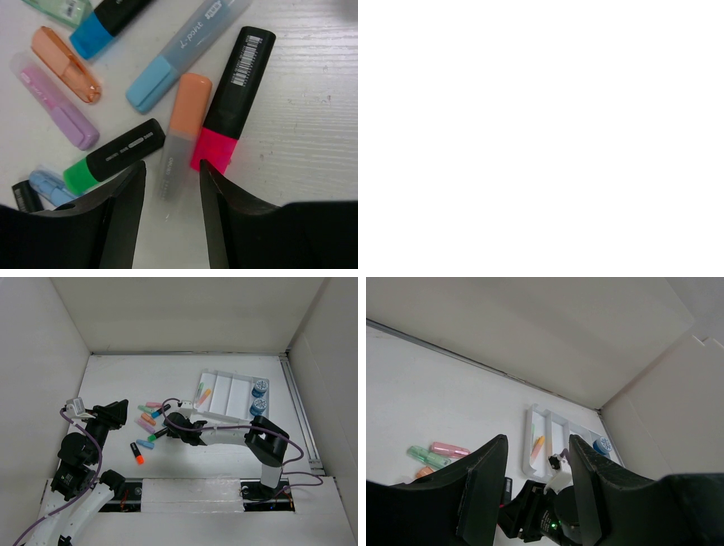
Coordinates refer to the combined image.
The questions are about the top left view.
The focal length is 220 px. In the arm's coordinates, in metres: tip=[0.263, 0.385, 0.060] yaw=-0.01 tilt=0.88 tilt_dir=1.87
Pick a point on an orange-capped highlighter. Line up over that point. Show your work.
Orange-capped highlighter: at (182, 132)
Going straight down, the gripper lands at: (182, 159)
Error right in the picture ≈ 0.002 m
Error up in the picture ≈ 0.022 m
Picture right, in the arm's axes = (cos(yaw), sin(yaw)) = (cos(-0.01), sin(-0.01)) = (1.000, -0.010)
Picture up, in the arm's axes = (-sin(yaw), cos(yaw)) = (0.010, 1.000)
Move = error right × picture right + error up × picture up = 0.002 × (1.000, -0.010) + 0.022 × (0.010, 1.000) = (0.002, 0.022) m
Target = tip + move = (0.263, 0.385) + (0.002, 0.022) = (0.265, 0.407) m
Length of the move = √(0.002² + 0.022²) = 0.022 m
Lined up before moving (within 0.02 m)? 0.022 ≥ 0.02, so no
